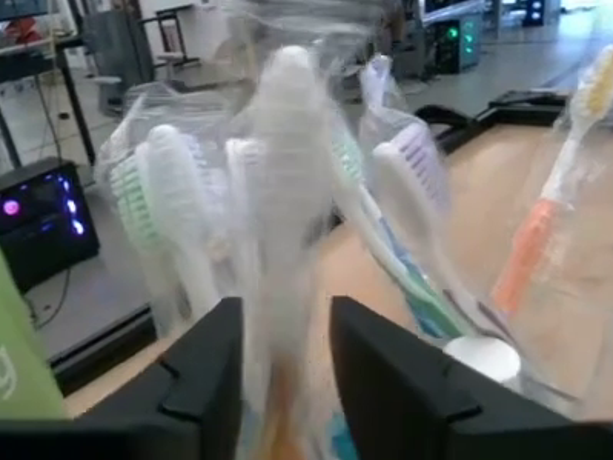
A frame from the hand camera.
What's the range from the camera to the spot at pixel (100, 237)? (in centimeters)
About 248 cm.
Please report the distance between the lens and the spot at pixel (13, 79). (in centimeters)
About 251 cm.
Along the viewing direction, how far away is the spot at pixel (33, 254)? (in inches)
About 83 in.
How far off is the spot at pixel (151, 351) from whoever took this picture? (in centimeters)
About 33 cm.
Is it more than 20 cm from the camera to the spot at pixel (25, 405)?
Nope.
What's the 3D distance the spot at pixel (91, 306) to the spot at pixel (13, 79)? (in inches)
About 58 in.
